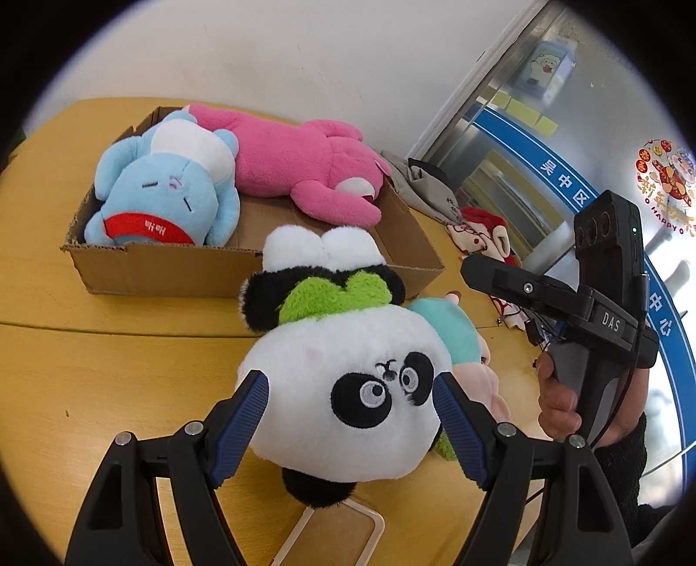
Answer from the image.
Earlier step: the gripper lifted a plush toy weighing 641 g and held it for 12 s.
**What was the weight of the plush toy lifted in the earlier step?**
The plush toy weighed 641 g.

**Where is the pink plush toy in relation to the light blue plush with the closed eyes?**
The pink plush is next to the light blue one, to its right in the cardboard box.

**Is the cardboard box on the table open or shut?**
The cardboard box is open at the top.

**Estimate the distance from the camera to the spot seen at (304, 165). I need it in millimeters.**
About 348 millimetres

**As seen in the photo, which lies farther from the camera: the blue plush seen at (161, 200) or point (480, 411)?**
The blue plush seen at (161, 200)

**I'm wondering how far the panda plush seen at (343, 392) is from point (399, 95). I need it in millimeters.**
About 1014 millimetres

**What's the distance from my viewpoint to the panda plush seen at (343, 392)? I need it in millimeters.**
About 136 millimetres

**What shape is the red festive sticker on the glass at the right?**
The sticker is roughly round.

